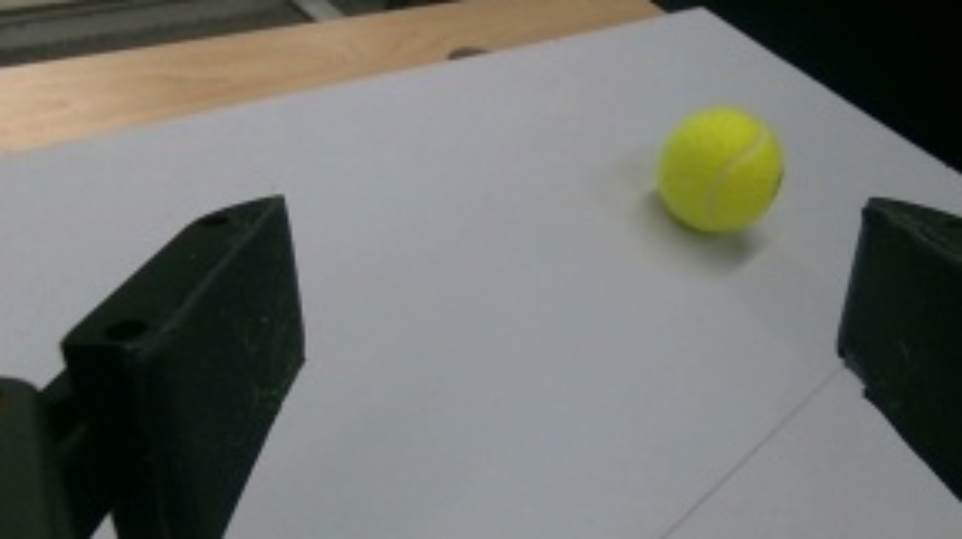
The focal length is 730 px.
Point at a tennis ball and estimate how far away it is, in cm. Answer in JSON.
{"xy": [722, 165], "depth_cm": 36.7}
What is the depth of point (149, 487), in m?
0.073
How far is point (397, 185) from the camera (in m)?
0.364
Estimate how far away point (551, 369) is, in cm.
30.7
